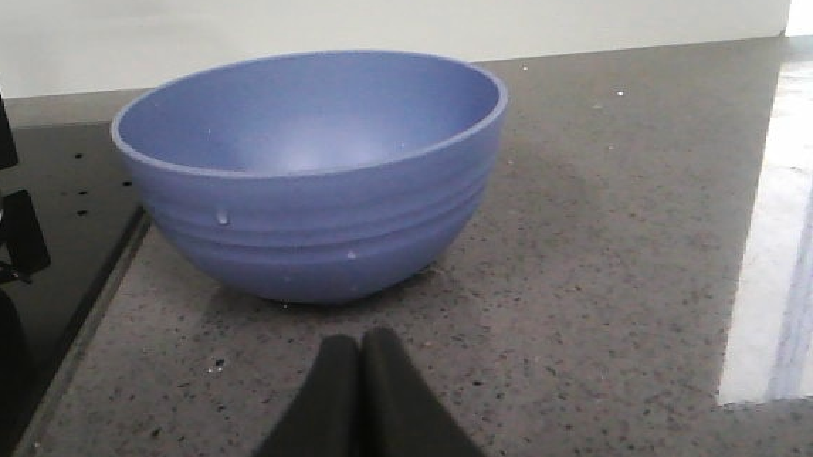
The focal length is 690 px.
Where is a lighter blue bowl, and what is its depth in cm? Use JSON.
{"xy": [312, 176], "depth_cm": 20.1}
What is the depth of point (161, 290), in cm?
28.8
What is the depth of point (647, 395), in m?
0.22
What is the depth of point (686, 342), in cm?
23.7
